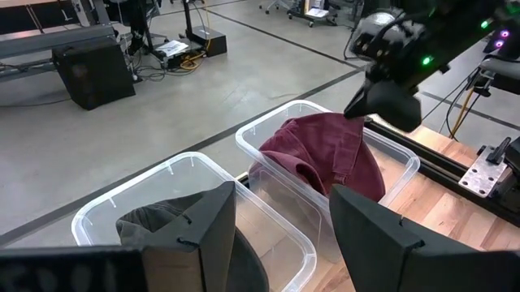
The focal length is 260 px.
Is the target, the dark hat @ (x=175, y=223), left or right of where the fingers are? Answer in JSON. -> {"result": "left"}
